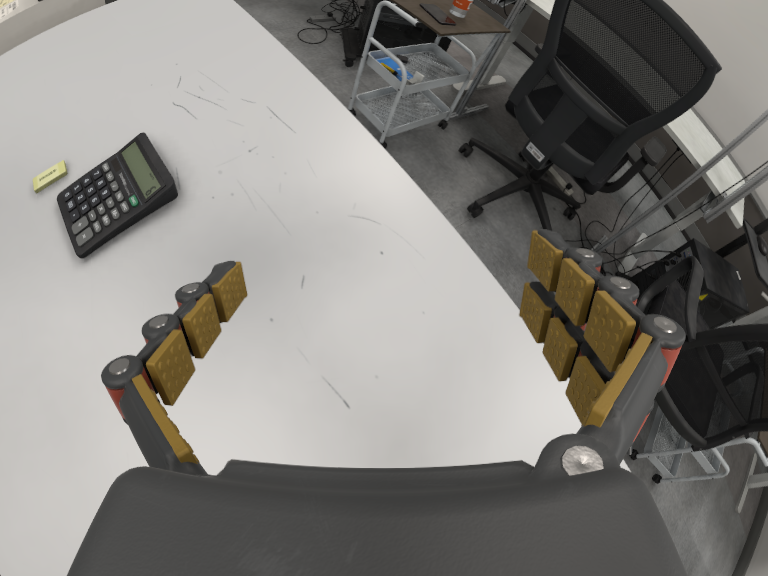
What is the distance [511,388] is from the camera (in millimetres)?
424

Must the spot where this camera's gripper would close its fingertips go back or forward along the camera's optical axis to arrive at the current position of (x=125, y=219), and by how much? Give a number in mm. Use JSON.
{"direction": "forward", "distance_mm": 193}

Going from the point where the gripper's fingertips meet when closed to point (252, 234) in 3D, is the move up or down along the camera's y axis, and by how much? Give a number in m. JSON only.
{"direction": "up", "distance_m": 0.057}

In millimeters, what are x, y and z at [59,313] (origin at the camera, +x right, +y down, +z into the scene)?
(-372, 29, 313)

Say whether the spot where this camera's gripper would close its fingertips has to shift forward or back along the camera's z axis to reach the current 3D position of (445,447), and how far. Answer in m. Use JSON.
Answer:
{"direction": "forward", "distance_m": 0.207}

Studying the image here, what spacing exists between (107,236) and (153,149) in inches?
4.98

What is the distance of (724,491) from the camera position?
4.333 ft

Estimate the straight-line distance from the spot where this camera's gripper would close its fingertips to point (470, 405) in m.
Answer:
0.29

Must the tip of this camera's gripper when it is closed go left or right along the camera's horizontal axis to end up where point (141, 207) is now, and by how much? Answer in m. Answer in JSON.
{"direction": "left", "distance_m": 0.288}

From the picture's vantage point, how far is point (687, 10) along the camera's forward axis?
1.33m

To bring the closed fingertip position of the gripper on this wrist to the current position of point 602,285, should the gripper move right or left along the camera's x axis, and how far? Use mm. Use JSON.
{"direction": "right", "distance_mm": 71}

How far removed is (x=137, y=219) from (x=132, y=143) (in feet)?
0.39

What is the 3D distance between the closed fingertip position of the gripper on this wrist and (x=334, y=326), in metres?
0.24

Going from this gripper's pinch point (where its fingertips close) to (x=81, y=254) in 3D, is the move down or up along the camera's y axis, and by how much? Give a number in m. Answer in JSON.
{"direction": "up", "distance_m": 0.033}

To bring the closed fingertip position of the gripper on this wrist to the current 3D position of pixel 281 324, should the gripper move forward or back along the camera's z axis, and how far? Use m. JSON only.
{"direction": "forward", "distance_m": 0.216}

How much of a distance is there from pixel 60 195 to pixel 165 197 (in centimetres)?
16.7

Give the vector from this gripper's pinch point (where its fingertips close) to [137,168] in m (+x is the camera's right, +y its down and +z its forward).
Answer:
(-0.312, -0.145, 0.215)

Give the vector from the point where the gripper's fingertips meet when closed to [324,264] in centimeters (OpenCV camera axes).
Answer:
(-6.9, -2.1, 25.7)

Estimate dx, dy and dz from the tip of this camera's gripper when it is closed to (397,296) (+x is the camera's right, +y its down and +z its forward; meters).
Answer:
(0.016, 0.016, 0.265)

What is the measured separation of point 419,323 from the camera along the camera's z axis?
1.401 feet
